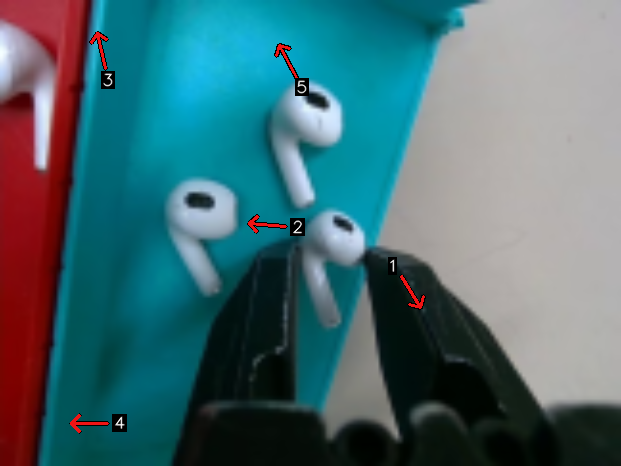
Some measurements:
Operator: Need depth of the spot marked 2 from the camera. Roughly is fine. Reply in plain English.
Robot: The distance from the camera to the spot marked 2 is 107 mm.
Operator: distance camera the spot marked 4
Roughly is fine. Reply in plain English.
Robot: The estimated depth of the spot marked 4 from the camera is 88 mm.
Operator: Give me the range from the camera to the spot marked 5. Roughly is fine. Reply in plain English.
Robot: In camera coordinates, the spot marked 5 has a depth of 97 mm.
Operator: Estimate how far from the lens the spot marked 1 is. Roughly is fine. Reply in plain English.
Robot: In camera coordinates, the spot marked 1 has a depth of 68 mm.
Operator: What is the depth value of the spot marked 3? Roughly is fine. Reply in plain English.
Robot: From where the picture was taken, the spot marked 3 is about 62 mm away.
